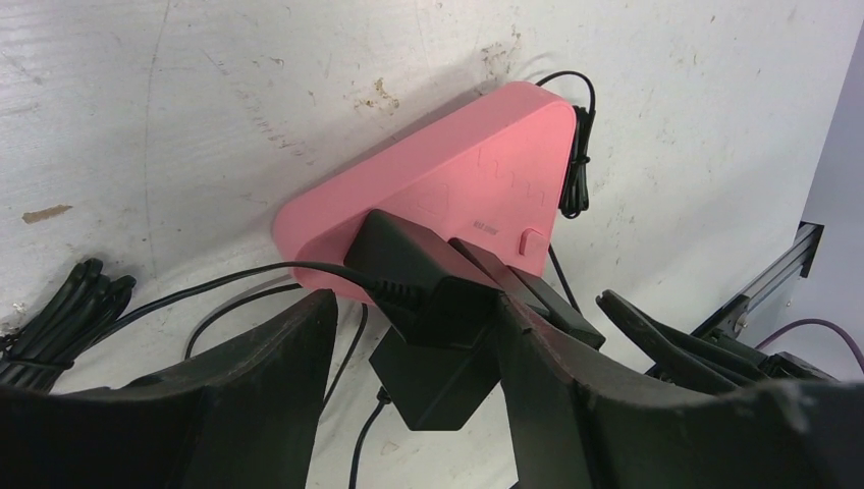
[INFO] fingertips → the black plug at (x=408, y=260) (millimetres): 15
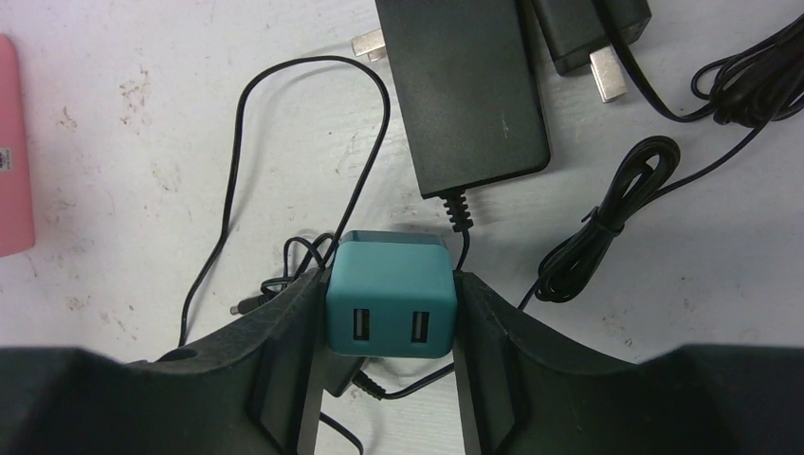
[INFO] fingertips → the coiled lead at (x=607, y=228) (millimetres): 74
